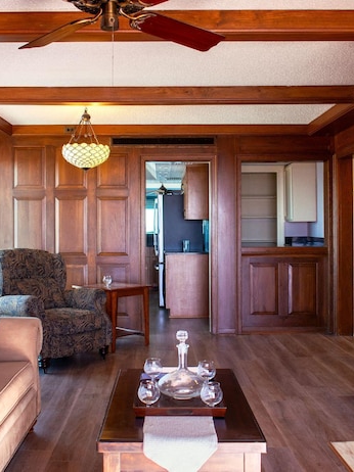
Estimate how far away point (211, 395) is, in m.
2.006
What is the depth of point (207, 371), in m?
2.277
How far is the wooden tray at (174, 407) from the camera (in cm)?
194.0
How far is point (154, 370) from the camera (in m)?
2.361
